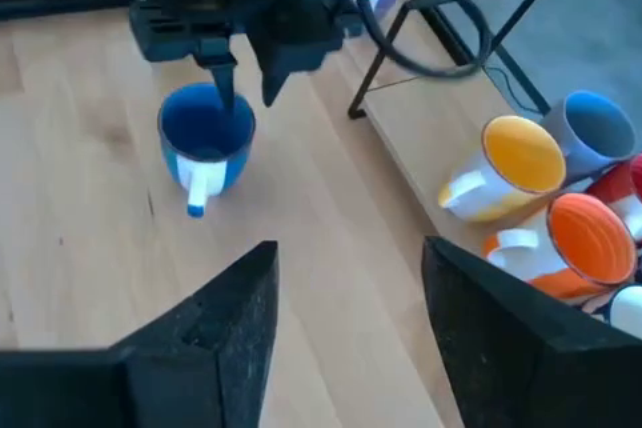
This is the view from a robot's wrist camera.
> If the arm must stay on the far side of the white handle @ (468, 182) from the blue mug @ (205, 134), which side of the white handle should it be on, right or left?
right
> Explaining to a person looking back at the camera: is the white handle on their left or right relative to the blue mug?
left
